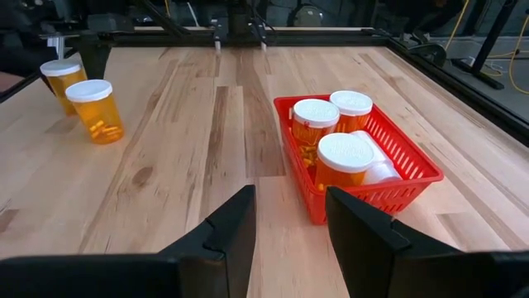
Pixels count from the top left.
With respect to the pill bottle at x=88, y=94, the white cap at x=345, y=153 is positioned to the right in the frame.
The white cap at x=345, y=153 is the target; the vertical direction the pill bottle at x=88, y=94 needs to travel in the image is down.
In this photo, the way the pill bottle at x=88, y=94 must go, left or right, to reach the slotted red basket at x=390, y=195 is right.
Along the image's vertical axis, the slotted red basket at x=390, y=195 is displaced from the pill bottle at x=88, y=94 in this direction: down.
